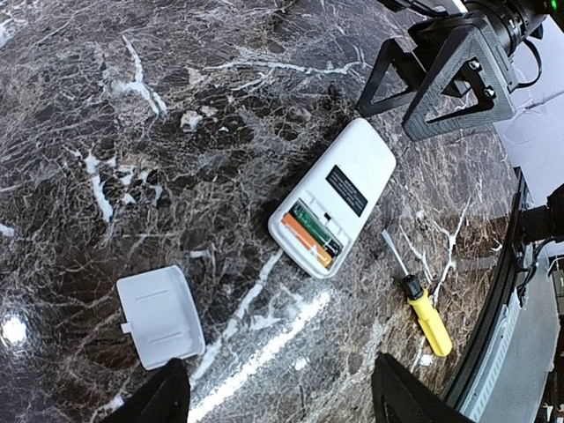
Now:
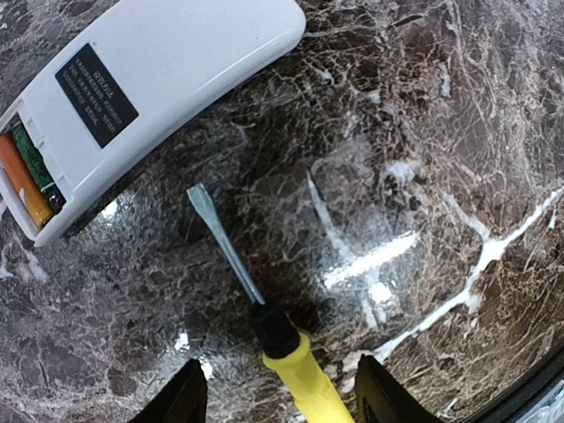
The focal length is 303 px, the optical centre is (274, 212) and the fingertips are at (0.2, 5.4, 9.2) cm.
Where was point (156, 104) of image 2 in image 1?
[372, 197]
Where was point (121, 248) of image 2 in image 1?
[350, 271]
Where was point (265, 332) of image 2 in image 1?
[414, 288]
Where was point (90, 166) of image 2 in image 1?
[357, 226]
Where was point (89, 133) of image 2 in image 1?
[352, 210]
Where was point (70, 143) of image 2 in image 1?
[344, 215]
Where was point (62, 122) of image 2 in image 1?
[337, 204]
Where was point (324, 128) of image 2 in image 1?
[398, 203]
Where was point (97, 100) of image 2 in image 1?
[350, 194]
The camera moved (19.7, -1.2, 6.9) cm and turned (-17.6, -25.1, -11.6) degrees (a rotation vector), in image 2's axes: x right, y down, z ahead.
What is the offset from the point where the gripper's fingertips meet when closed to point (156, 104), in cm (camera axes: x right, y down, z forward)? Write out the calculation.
Match in image 1: (372, 197)
Lens distortion: large, but it has little effect on this depth
Without the rotation = (372, 197) rotated by (17.6, 25.1, 11.6) degrees = (585, 123)
Disparity in x = 585 - 156 = 429 px
Pixels from centre = 585 - 274 = 311 px
Depth = (focal length · move right - pixels from centre · move ahead) / disparity = (303 · 19.7 - 311 · 6.9) / 429 = (5969.1 - 2145.9) / 429 = 3823.2 / 429 = 8.9 cm
Right of the camera ≈ -3.8 cm
Down from the camera ≈ -3.5 cm
Offset = (right, down, depth) - fingertips = (-3.8, -3.5, 8.9) - (0.2, 5.4, 9.2) = (-4.0, -8.9, -0.3) cm
Between the fingers? no
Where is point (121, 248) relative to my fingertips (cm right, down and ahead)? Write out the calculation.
Match in image 1: (350, 271)
Lens distortion: large, but it has little effect on this depth
Without the rotation = (350, 271) rotated by (17.6, 25.1, 11.6) degrees = (509, 212)
Disparity in x = 509 - 121 = 388 px
Pixels from centre = 509 - 274 = 235 px
Depth = (focal length · move right - pixels from centre · move ahead) / disparity = (303 · 19.7 - 235 · 6.9) / 388 = (5969.1 - 1621.5) / 388 = 4347.6 / 388 = 11.2 cm
Right of the camera ≈ -6.2 cm
Down from the camera ≈ 1.4 cm
Offset = (right, down, depth) - fingertips = (-6.2, 1.4, 11.2) - (0.2, 5.4, 9.2) = (-6.4, -4.0, 2.0) cm
Between the fingers? no
